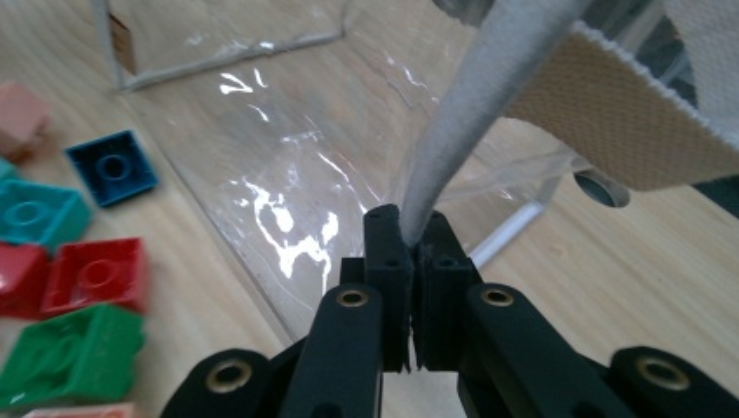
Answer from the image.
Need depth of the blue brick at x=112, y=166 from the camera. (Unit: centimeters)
20.8
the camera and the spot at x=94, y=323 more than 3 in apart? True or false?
True.
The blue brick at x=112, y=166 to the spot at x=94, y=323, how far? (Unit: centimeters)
10.4
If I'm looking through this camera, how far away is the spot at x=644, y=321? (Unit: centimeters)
23.6
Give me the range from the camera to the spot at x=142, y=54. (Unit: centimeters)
28.8
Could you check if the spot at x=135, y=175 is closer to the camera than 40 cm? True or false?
True.
